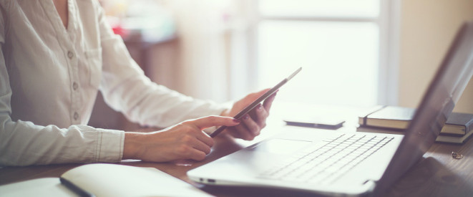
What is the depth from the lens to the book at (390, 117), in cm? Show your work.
Opposite edges: (359, 116), (410, 121)
Real span parallel to the image plane ≈ 11.5 cm
Span in the image = sqrt((410 - 359)^2 + (121 - 116)^2) = 51 px
Focal length ≈ 510 px
Distance = focal length * real span / span in the image = 510 * 11.5 / 51 = 115.0 cm
